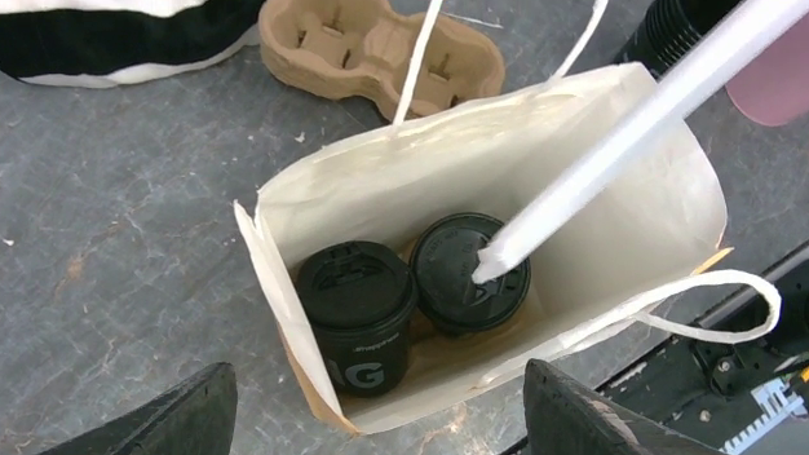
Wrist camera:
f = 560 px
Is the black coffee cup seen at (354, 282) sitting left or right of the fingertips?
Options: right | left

left

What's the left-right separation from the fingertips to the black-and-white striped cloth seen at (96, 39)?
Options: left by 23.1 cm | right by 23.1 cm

left by 23.1 cm

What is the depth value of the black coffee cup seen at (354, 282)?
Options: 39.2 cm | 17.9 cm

39.2 cm

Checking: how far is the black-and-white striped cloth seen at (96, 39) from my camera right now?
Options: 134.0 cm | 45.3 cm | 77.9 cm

45.3 cm

